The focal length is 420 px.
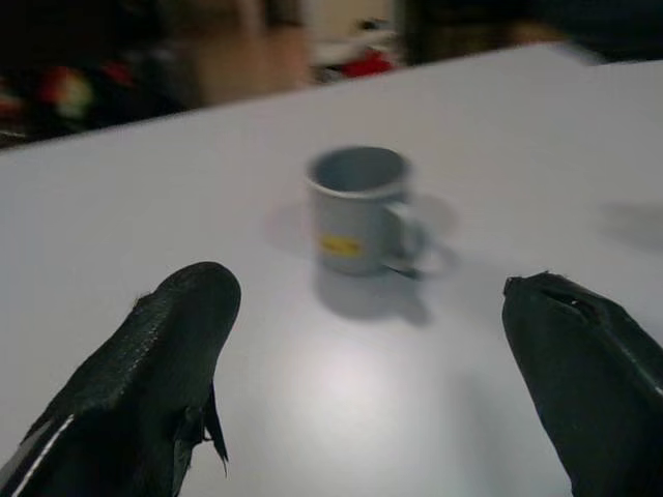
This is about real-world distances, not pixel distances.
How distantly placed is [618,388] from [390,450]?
0.20 m

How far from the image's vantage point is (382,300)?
319 mm

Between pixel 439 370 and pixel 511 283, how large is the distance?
0.622ft

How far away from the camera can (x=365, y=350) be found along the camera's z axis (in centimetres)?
28.9

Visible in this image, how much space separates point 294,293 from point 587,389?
267mm

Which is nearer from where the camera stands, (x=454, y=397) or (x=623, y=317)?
(x=623, y=317)

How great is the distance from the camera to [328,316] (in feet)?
1.02

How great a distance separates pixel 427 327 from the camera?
0.986 ft

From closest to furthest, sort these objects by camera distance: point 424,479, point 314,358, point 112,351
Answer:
point 112,351
point 424,479
point 314,358

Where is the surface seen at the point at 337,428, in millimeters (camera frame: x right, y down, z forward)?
(0, 106, 250)

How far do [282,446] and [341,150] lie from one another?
21.9 centimetres

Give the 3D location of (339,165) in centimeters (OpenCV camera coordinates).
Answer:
(0.2, -6.8, 34.5)

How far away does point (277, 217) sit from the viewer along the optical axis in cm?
39.7

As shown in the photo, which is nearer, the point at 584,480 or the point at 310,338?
the point at 584,480

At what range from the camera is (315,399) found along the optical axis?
0.26 m

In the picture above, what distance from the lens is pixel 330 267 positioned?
1.116 ft

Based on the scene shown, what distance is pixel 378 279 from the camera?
0.33 meters

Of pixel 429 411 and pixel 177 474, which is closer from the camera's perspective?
pixel 177 474

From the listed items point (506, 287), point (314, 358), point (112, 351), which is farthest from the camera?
point (314, 358)

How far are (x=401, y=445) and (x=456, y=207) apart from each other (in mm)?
226

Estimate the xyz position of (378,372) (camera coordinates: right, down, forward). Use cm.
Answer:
(2.7, 8.1, 27.7)

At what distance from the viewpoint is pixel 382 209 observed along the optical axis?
0.966 feet

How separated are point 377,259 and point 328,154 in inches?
3.61
